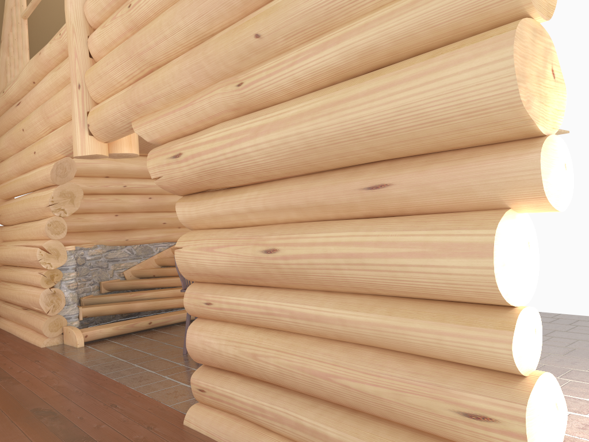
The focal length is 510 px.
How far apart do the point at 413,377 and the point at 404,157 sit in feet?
3.87

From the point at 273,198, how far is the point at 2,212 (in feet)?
26.9

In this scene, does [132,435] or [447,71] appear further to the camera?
[132,435]

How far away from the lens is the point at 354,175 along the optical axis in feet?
9.93

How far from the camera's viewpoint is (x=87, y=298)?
8.93 meters

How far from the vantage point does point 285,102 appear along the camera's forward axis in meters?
3.40

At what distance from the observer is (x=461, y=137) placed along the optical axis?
245 cm

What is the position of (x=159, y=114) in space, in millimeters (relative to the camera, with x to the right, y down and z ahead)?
(-1252, -981, 4716)

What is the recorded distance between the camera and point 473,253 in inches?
90.8

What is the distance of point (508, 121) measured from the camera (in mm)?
2243

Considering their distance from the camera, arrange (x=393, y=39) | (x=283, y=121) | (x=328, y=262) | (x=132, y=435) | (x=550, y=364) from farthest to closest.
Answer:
(x=550, y=364) > (x=132, y=435) > (x=283, y=121) > (x=328, y=262) > (x=393, y=39)

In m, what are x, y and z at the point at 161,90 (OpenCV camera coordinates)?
(-1.20, -1.18, 4.60)

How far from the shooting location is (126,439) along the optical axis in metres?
4.05

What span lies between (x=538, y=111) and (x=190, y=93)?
9.74 feet

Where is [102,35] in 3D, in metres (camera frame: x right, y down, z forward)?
(-2.15, -2.08, 5.71)

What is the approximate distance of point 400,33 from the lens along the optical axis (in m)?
2.64

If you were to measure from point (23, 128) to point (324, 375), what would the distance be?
7.22 m

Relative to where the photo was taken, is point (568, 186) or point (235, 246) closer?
point (568, 186)

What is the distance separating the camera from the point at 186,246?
14.1 feet

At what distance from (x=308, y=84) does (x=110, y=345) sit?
588 cm

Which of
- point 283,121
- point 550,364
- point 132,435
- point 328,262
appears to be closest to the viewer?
point 328,262

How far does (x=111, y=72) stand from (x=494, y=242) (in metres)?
4.61

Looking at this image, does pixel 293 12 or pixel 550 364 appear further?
pixel 550 364
